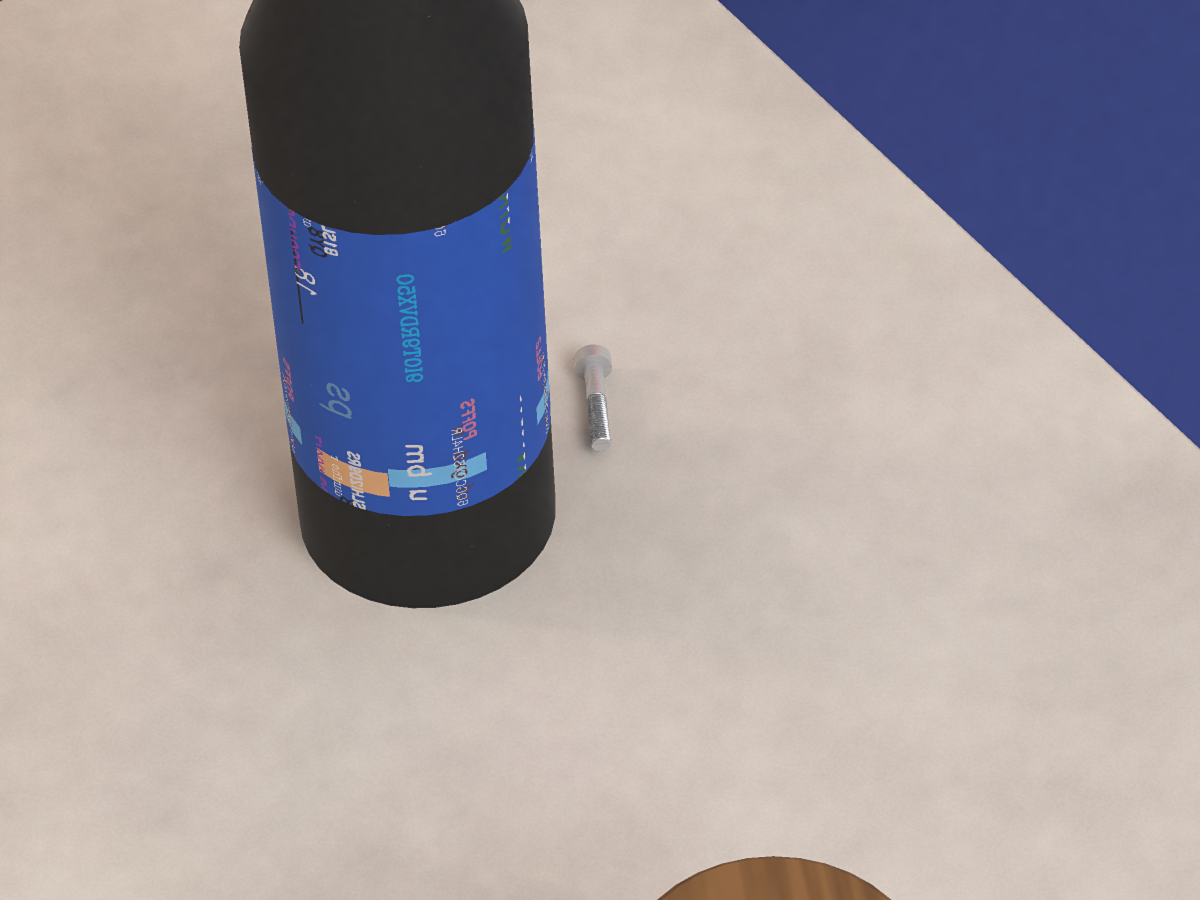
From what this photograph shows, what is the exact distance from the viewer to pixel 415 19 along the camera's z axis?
1.039 m

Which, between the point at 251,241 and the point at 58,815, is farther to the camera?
the point at 251,241

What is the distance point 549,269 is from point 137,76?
166mm

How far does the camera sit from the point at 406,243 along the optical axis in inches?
42.43

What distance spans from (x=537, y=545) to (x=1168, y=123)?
141.2 centimetres

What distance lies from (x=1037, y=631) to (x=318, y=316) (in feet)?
0.752

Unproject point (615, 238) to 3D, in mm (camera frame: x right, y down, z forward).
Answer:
(5, -67, 1287)

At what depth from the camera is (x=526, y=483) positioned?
3.836 ft

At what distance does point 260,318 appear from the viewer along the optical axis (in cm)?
126.8

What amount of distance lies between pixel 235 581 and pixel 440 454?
0.091 m

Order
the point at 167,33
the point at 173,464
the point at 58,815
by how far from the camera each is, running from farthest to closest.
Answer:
the point at 167,33 → the point at 173,464 → the point at 58,815

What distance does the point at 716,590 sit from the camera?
1.186m

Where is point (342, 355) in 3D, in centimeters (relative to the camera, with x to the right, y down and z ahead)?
(-7.0, -2.6, 111.3)

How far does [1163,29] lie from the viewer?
259.6 cm

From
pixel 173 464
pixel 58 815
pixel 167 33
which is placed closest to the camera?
pixel 58 815

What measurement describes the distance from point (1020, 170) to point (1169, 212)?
0.096 m

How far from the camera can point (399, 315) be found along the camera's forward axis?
1.097 metres

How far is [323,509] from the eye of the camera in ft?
3.840

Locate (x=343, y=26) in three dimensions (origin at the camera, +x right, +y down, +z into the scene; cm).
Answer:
(-6.5, -10.8, 103.8)

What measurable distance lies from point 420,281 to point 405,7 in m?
0.085

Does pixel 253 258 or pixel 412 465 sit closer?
pixel 412 465

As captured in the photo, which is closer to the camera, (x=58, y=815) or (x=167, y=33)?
(x=58, y=815)

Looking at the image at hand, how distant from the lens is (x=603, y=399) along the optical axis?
1229 mm
